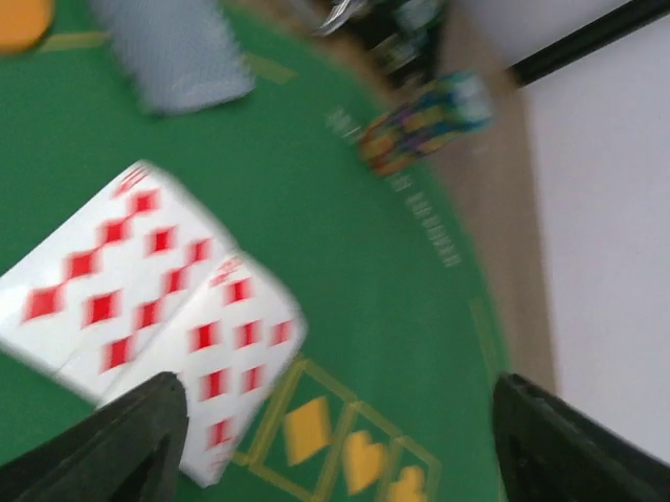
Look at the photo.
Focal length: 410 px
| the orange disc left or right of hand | left |
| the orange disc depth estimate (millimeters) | 162 |
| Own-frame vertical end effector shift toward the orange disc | up |
